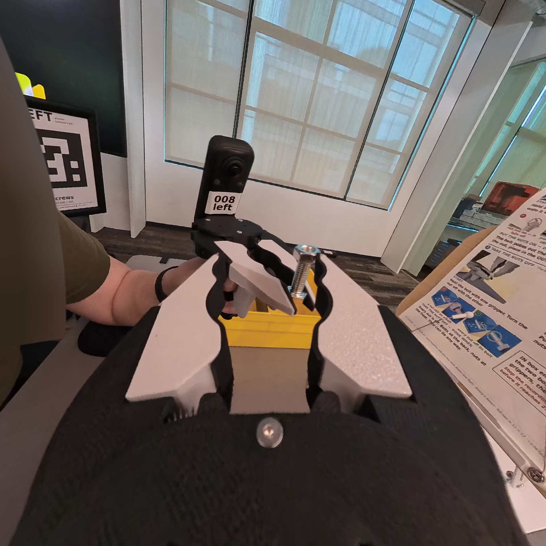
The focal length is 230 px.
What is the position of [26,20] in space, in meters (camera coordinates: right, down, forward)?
(-0.954, -0.975, 0.886)

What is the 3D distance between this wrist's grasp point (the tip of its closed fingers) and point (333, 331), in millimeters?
84

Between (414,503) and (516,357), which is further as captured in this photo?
(516,357)

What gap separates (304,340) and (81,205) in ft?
2.706

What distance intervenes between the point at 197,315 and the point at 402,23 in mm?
3670

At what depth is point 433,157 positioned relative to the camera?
2920 mm

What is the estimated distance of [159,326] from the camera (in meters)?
0.082

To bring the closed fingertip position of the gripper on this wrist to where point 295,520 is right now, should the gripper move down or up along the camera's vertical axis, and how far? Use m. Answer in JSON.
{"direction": "down", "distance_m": 0.055}

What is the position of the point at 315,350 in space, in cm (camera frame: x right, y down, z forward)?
(1.3, 2.5, 7.3)

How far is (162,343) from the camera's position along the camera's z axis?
7.5 centimetres

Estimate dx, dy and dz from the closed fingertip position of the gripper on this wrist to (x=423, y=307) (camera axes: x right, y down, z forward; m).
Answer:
(0.268, 0.075, 0.252)

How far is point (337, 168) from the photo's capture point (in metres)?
2.918

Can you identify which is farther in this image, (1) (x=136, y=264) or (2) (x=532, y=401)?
(1) (x=136, y=264)

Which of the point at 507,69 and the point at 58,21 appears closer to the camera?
the point at 58,21

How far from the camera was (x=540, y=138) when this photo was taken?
3202 millimetres

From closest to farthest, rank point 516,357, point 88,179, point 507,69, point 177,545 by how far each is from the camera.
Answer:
point 177,545, point 516,357, point 88,179, point 507,69

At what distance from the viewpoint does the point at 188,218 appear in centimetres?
281.2

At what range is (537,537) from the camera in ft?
0.985

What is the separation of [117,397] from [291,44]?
3.185 m

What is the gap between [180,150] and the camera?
98.98 inches

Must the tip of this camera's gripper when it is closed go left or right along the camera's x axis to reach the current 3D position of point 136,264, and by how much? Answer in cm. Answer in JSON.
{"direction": "left", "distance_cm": 38.2}

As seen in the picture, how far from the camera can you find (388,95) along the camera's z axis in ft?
8.623

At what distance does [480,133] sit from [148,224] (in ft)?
13.351

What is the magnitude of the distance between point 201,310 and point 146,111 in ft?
9.653

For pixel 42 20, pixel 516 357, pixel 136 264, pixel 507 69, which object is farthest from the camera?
pixel 507 69

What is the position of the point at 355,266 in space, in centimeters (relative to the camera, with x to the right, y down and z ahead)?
(115.8, -9.7, 320.0)

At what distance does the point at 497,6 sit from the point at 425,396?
13.831 ft
